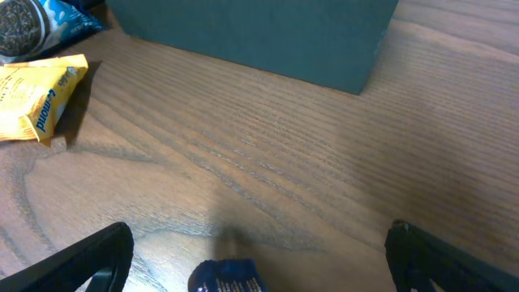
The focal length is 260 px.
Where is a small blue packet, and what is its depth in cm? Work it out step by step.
Pixel: (225, 275)
Endpoints: (191, 275), (258, 275)
Size in pixels = 258 − 191 = 67 px
Actual size ≈ 3.1 cm
Depth = focal length × actual size ÷ size in pixels = 260 × 3.1 ÷ 67 = 12.0 cm
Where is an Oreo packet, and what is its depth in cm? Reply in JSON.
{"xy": [42, 23], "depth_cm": 20.1}
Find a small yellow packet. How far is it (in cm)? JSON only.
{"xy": [38, 82], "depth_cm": 17.6}
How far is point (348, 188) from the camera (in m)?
0.15
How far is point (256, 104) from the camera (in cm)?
18.7
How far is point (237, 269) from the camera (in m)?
0.12
